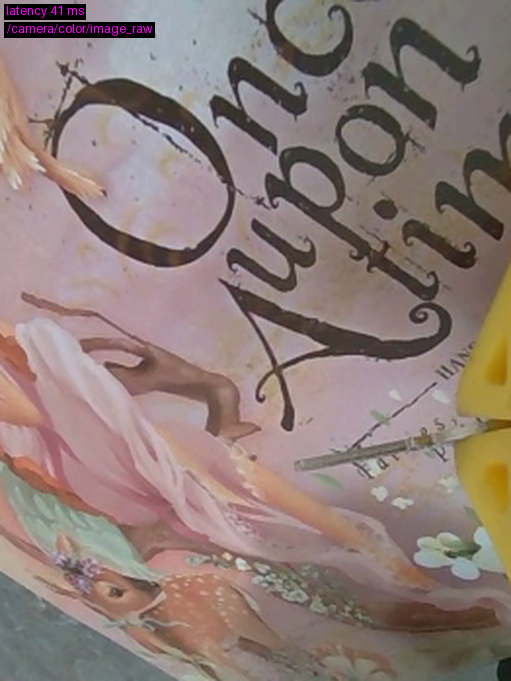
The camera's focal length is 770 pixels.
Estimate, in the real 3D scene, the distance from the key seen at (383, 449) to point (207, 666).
10.9 cm.
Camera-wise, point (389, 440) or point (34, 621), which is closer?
Point (389, 440).
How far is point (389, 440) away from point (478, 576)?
3.8 cm.
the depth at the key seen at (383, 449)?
12.8 cm.
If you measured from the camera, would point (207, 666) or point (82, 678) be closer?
Point (207, 666).
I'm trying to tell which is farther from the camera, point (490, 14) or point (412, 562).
Point (412, 562).
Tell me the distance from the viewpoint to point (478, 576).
14.3 cm.
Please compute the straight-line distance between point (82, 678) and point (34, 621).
6.6 cm.
